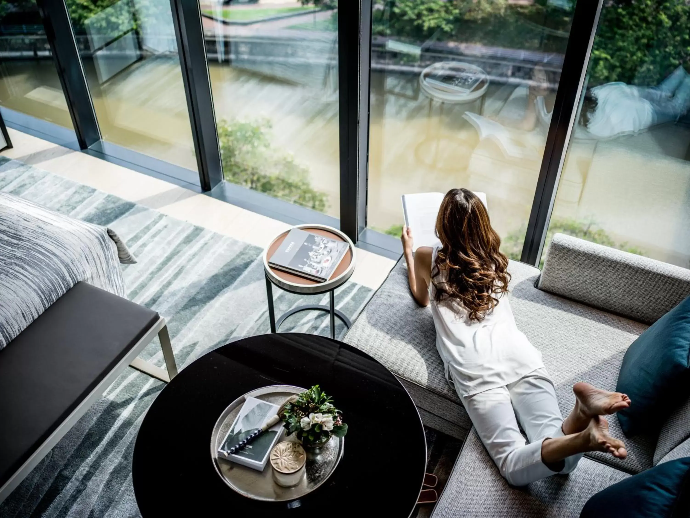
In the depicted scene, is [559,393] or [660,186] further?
[660,186]

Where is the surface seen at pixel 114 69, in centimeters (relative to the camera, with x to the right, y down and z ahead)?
(-150, -123, 398)

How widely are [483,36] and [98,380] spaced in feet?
6.93

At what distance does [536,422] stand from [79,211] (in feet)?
9.80

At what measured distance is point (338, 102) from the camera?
3.17 m

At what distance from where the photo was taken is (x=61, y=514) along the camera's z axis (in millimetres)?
2305

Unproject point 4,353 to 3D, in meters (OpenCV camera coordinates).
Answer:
(-1.29, 0.36, 2.32)

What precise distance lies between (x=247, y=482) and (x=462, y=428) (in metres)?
0.87

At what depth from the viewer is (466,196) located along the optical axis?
7.54ft

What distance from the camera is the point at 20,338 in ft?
7.84

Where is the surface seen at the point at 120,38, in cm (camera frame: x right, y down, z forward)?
(-139, -137, 380)

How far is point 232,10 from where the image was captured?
328cm

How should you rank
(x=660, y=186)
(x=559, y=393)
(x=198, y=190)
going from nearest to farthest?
1. (x=559, y=393)
2. (x=660, y=186)
3. (x=198, y=190)

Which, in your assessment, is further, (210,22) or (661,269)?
(210,22)

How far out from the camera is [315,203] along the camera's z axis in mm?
3777

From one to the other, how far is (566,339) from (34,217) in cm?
238

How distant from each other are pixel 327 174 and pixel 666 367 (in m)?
2.11

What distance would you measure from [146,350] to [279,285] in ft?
2.89

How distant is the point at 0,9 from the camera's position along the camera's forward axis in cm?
405

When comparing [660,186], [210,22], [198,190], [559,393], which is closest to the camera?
[559,393]

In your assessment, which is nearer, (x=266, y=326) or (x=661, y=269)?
(x=661, y=269)

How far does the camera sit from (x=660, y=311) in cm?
246

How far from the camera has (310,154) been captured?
354 centimetres
